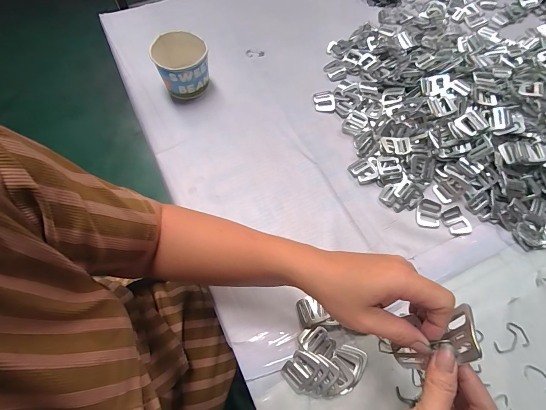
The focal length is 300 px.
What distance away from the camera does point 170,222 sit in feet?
1.073

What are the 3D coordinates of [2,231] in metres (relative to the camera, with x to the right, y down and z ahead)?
(-0.157, 0.016, 0.179)

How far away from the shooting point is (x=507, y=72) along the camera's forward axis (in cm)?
52.5

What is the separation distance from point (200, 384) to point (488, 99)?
24.99 inches

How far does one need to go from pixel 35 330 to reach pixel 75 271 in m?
0.043

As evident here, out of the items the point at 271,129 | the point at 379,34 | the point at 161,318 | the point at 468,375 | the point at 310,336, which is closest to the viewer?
the point at 468,375

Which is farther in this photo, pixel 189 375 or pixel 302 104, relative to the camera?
pixel 302 104

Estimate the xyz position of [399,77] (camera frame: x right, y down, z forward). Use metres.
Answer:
(0.229, -0.231, 0.543)

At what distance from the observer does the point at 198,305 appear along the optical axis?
1.639 ft

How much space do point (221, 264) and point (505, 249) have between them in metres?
0.428

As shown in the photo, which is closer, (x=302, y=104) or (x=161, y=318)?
(x=161, y=318)

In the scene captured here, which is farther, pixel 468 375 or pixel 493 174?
pixel 493 174

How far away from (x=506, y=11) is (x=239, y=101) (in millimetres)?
648

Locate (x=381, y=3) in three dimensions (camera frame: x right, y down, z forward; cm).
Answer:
(24.5, -45.1, 67.4)

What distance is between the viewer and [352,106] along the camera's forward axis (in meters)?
0.545

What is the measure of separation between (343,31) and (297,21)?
0.101m

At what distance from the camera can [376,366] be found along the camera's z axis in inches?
15.21

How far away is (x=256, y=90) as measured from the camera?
1.858 feet

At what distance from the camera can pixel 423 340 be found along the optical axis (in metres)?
0.244

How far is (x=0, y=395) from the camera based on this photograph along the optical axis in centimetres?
17.9

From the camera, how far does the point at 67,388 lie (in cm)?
21.0

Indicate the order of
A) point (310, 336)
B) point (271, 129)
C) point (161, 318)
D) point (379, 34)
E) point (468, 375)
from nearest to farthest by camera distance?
point (468, 375) < point (310, 336) < point (161, 318) < point (271, 129) < point (379, 34)

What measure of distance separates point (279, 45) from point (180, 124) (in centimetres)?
26.8
